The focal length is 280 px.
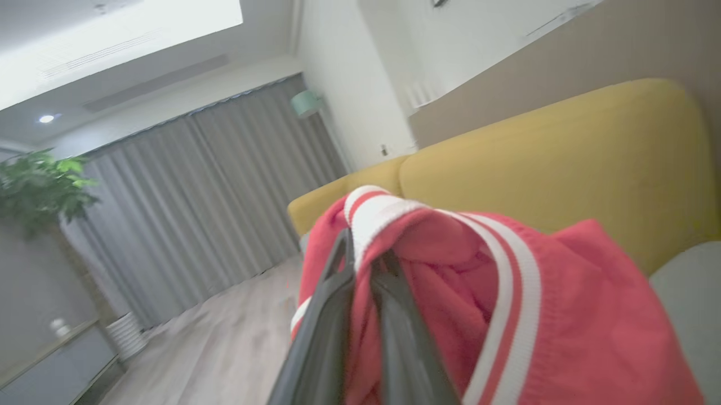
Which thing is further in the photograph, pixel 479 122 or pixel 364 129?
pixel 364 129

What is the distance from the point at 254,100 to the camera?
3.311m

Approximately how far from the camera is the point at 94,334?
199.2 centimetres

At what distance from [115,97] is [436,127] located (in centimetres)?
317.6

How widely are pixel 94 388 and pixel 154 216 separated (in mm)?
1722

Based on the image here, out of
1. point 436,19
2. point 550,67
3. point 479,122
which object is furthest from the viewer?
point 436,19

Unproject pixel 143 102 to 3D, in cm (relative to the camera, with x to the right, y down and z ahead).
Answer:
(-238.8, -124.3, 294.0)

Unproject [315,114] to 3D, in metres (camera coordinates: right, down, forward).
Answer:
(-0.579, -1.288, 3.522)

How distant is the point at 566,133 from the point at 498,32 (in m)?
0.883

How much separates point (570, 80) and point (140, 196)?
3.812 metres

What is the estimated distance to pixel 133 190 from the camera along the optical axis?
9.815 ft

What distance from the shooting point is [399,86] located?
175.3cm

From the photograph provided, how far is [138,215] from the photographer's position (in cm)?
301.7

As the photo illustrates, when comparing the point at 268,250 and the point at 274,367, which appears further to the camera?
the point at 268,250

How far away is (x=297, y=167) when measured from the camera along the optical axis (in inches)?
136.81

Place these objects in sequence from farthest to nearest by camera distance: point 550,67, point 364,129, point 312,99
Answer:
point 312,99 → point 364,129 → point 550,67

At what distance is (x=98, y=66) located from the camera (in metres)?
2.213

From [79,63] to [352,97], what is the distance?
87.90 inches

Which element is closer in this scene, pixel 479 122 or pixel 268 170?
pixel 479 122

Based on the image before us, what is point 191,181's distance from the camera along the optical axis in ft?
10.322

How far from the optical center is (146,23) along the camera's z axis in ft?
6.861

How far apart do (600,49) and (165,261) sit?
3889 mm

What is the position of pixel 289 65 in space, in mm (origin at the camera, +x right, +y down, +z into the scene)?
(-870, -1846, 3367)
